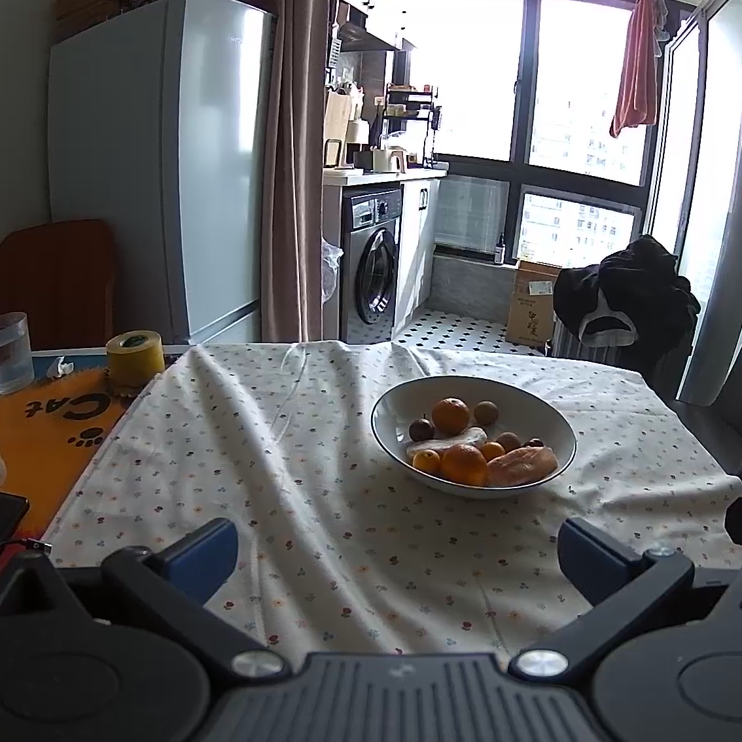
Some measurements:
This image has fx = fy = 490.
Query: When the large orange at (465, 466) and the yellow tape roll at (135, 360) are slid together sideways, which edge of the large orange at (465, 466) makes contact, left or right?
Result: Left
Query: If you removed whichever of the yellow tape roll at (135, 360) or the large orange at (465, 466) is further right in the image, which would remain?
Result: The yellow tape roll
